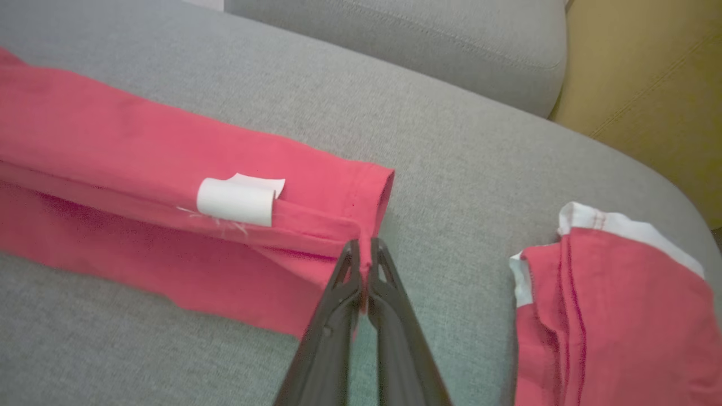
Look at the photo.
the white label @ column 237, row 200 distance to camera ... 10.1cm
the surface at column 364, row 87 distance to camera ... 24.8cm
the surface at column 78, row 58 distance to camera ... 21.0cm
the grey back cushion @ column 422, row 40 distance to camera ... 38.6cm
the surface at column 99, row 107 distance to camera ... 16.3cm
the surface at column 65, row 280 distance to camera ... 14.1cm
